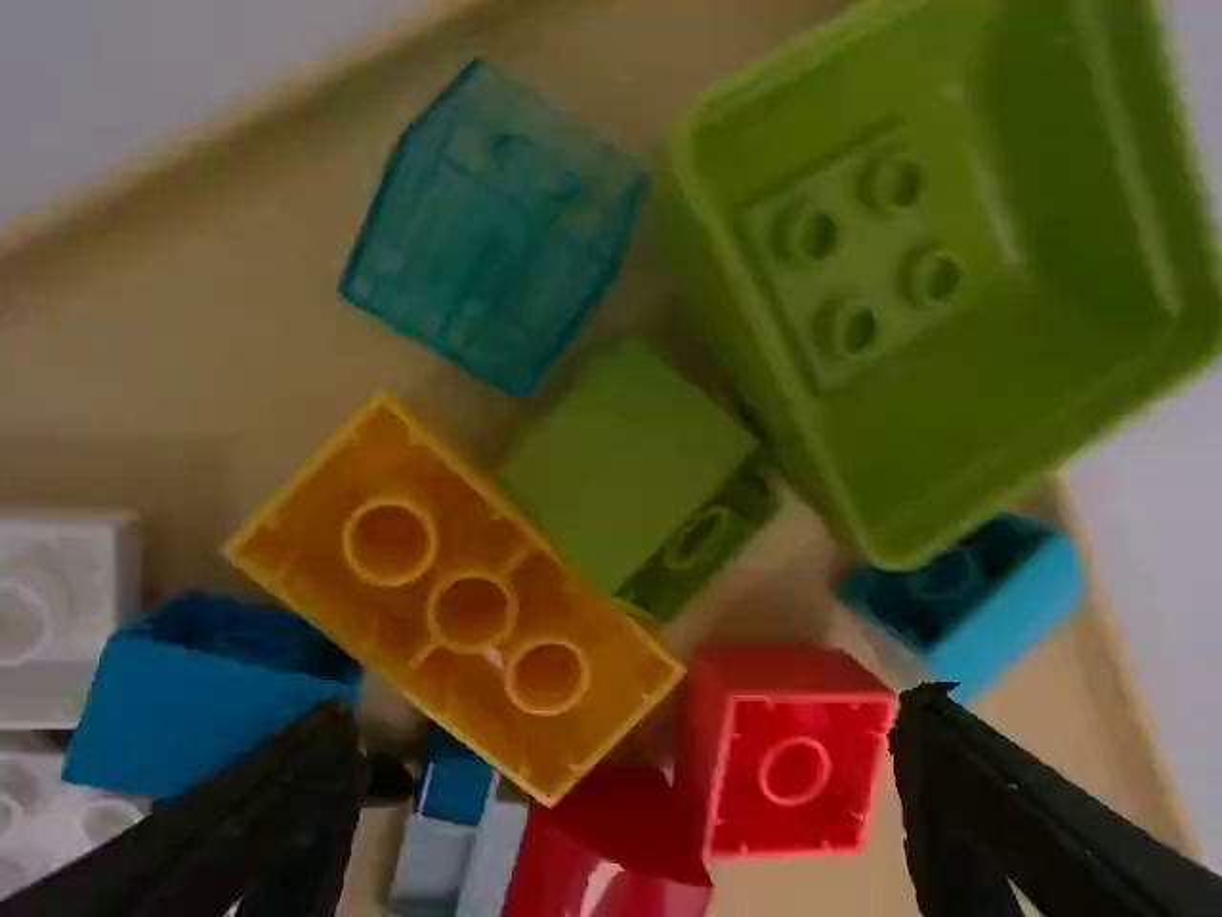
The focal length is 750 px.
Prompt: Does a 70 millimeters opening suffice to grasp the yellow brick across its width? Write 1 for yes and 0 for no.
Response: 1

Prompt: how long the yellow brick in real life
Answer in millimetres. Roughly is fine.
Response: 66

